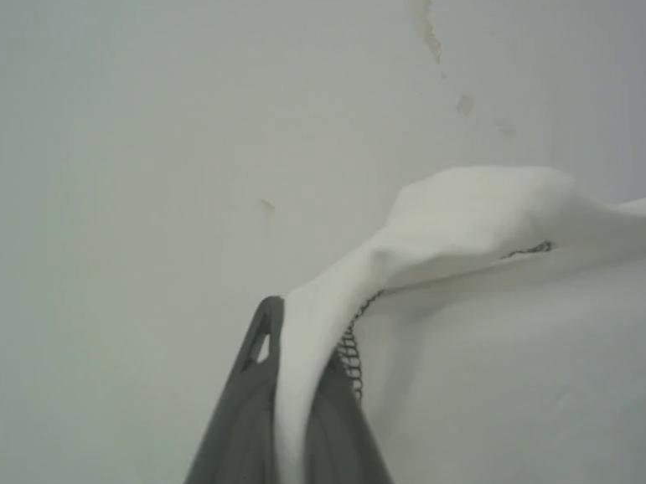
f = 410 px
For this image, determine the depth of pixel [582, 107]. ~484 millimetres
For this image, determine the depth of pixel [461, 56]. ~454 millimetres
For this image, determine the depth of pixel [406, 111]. ~444 millimetres
For this image, determine the depth of pixel [451, 72]. ~452 millimetres
For this image, determine the depth of pixel [408, 49]. ~442 millimetres
For this image, determine the depth of pixel [349, 73]. ~430 millimetres
How far is pixel [350, 181] from me, looking through this camera? ~429 millimetres
